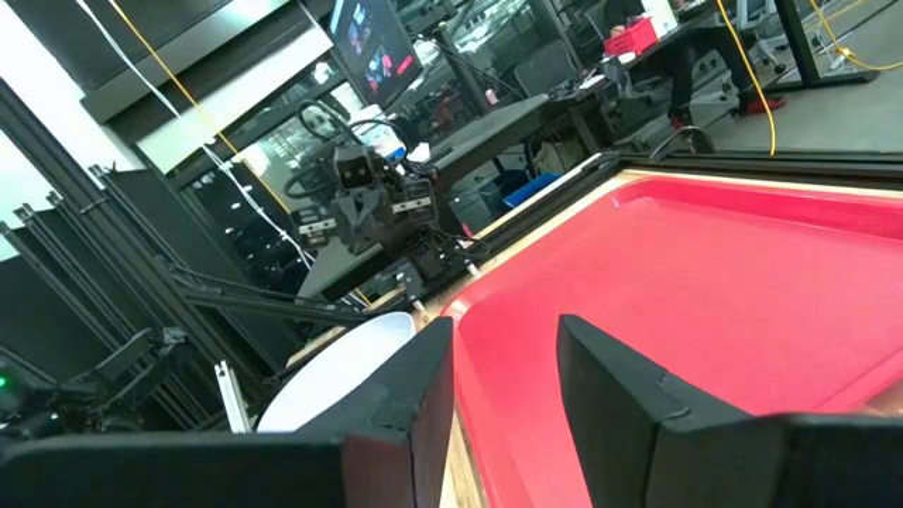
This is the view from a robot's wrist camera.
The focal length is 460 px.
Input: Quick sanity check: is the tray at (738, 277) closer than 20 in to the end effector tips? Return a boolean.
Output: True
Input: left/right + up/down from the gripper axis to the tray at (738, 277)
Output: Right 8.8 in, down 3.8 in
